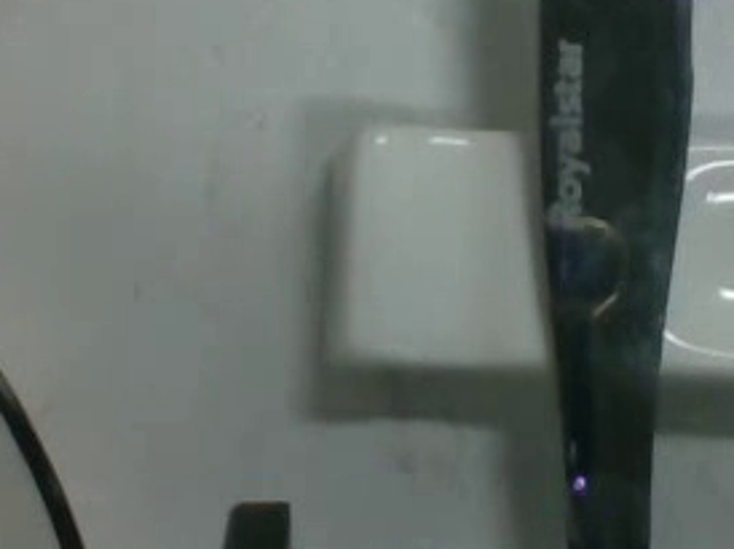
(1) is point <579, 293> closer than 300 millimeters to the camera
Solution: Yes
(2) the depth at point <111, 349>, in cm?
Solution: Roughly 20.9 centimeters
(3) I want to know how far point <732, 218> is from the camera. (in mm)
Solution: Roughly 198 millimeters
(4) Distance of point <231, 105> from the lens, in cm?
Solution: Roughly 21.4 centimeters
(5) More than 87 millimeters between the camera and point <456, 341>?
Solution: Yes
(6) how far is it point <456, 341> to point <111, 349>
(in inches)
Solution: Roughly 1.8 inches
